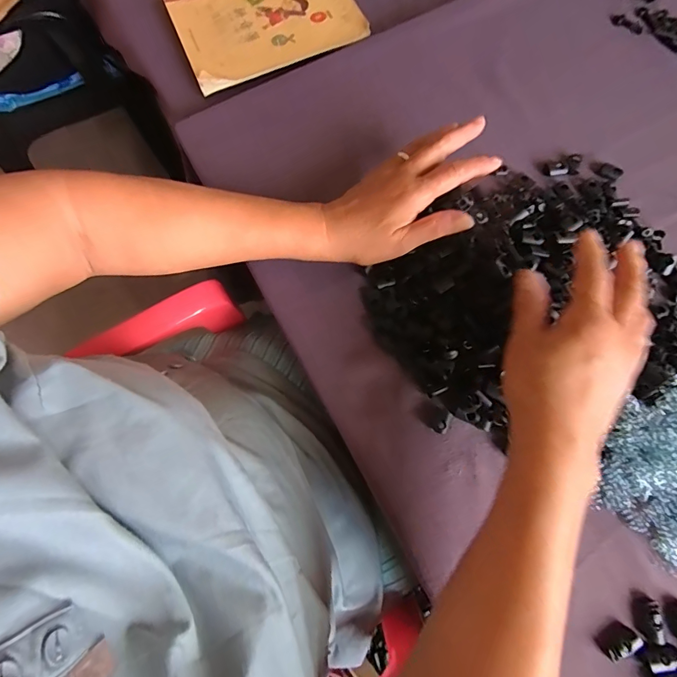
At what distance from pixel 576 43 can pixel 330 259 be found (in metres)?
0.40

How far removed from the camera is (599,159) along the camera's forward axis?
44.3 cm

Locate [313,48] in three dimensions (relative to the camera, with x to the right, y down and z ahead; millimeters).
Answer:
(-32, -341, 461)

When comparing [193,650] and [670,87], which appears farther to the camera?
[670,87]

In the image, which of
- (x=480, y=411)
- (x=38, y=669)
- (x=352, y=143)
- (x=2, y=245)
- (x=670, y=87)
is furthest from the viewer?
(x=670, y=87)

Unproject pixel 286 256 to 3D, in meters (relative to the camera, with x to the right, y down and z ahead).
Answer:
(-0.048, -0.075, 0.360)

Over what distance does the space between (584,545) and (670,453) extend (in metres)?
0.10

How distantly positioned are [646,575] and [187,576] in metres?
0.37

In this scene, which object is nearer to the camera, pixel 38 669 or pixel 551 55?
pixel 38 669

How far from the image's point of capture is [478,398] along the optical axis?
35.3cm

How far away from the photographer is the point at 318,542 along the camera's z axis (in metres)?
0.33

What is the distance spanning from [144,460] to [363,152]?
0.36 metres

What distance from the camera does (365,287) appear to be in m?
0.38

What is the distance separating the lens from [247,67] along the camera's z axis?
44.8cm

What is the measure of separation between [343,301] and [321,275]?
0.106 ft

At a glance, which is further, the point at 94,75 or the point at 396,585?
the point at 94,75

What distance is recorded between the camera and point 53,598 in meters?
0.17

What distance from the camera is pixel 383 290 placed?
0.38m

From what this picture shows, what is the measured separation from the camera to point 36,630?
0.16 meters

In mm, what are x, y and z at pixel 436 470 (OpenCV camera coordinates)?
(82, 112, 365)

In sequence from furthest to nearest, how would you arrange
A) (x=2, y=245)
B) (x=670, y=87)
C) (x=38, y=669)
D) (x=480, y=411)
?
(x=670, y=87)
(x=480, y=411)
(x=2, y=245)
(x=38, y=669)

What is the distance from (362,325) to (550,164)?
10.43 inches

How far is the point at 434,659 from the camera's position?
0.28 m
